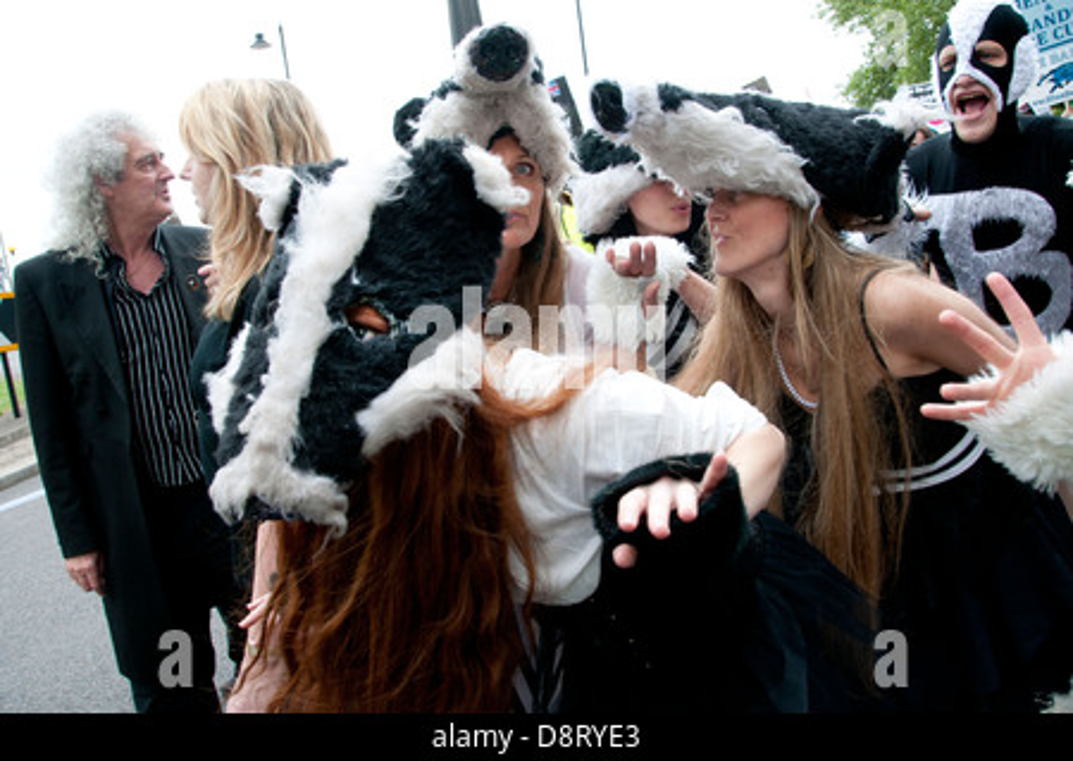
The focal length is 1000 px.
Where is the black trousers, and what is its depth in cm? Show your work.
Location: (187, 592)
Edge pixels: (187, 712), (189, 485)
Apparent size = √((189 − 187)² + (712 − 485)²) = 227 px
True size ≈ 50.5 cm
Depth = focal length × true size ÷ apparent size = 1000 × 50.5 ÷ 227 = 222.5 cm
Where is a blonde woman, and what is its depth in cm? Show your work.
Location: (237, 227)
Edge pixels: (237, 657), (251, 79)
Apparent size = √((251 − 237)² + (657 − 79)²) = 578 px
True size ≈ 116.2 cm
Depth = focal length × true size ÷ apparent size = 1000 × 116.2 ÷ 578 = 201.0 cm
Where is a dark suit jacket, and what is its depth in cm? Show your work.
Location: (96, 430)
Edge pixels: (77, 263), (125, 673)
Apparent size = √((125 − 77)² + (673 − 263)²) = 413 px
True size ≈ 89.5 cm
Depth = focal length × true size ÷ apparent size = 1000 × 89.5 ÷ 413 = 216.7 cm
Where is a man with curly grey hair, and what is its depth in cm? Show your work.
Location: (125, 409)
Edge pixels: (91, 118), (163, 709)
Apparent size = √((163 − 91)² + (709 − 118)²) = 595 px
True size ≈ 130.6 cm
Depth = focal length × true size ÷ apparent size = 1000 × 130.6 ÷ 595 = 219.5 cm
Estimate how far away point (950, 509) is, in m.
1.730
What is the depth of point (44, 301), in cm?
216.8
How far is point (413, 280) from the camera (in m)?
1.301
